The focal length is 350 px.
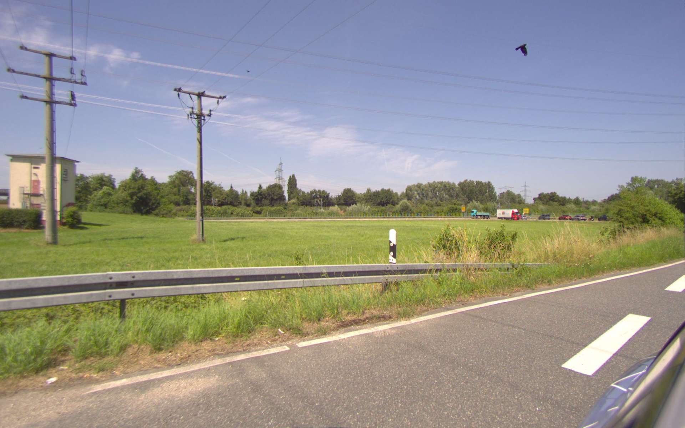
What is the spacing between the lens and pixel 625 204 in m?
26.9

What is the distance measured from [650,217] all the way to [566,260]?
2382 centimetres

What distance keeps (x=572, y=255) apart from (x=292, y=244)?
2456 centimetres

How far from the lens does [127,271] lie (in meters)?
16.9

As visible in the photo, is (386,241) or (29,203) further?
(29,203)

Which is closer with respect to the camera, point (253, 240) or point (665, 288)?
point (665, 288)

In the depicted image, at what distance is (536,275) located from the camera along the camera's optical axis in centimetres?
757

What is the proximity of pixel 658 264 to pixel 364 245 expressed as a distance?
66.0 feet

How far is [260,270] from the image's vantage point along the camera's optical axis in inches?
685

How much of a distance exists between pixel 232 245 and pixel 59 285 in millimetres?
16220

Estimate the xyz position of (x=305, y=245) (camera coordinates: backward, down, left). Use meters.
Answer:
(-27.91, 2.72, 2.59)

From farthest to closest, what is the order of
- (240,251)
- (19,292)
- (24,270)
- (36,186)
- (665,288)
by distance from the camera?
(36,186), (240,251), (24,270), (19,292), (665,288)

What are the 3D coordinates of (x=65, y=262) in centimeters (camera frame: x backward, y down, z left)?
(-1958, 280, 1509)

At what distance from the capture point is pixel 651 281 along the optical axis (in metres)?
7.81

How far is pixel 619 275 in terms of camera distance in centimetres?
849

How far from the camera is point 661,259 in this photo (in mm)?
10993

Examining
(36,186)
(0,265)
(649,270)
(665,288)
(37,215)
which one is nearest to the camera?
(665,288)

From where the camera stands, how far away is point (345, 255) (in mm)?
22586

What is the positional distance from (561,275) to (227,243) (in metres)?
27.9

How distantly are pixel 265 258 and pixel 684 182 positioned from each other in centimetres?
8662

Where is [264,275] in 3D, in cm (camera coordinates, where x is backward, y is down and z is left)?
(-1627, 290, 339)

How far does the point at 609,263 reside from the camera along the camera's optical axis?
364 inches

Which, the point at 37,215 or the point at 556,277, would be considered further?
the point at 37,215
